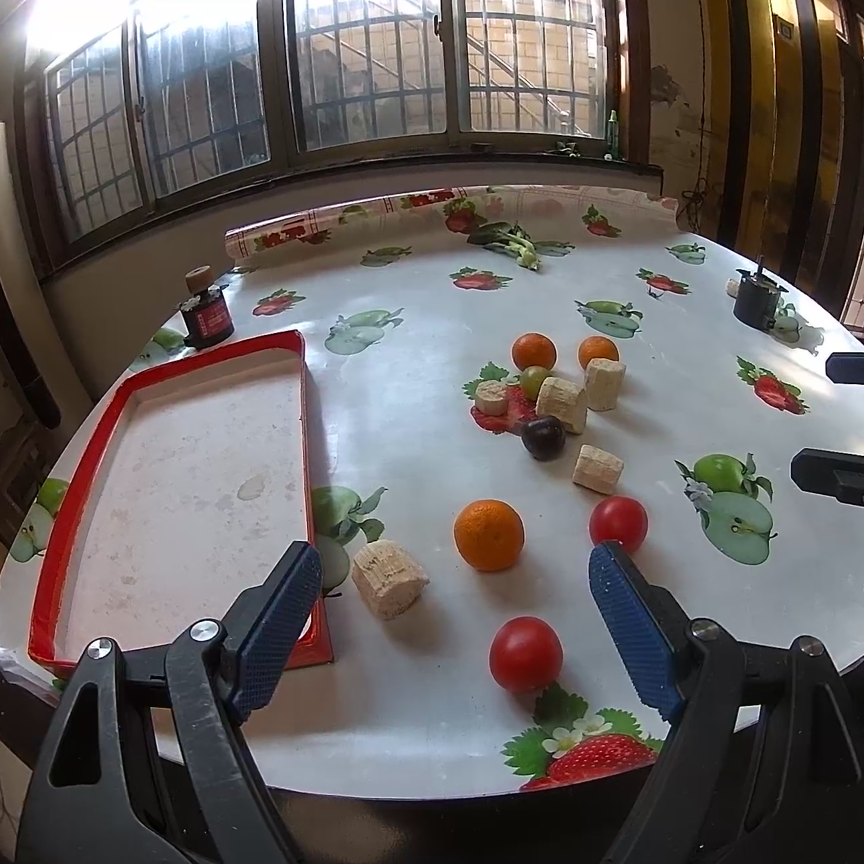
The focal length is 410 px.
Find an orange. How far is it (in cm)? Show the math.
Position in the image: (487, 529)
Opposite edges: (489, 499), (489, 571)
Size in the image = 571 − 499 = 72 px
True size ≈ 3.6 cm
Distance from the camera = focal length × true size ÷ size in the image = 410 × 3.6 ÷ 72 = 20.5 cm
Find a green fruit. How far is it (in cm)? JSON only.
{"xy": [724, 472], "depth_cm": 24.2}
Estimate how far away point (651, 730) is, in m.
0.130
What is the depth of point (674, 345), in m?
0.368
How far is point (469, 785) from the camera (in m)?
0.119
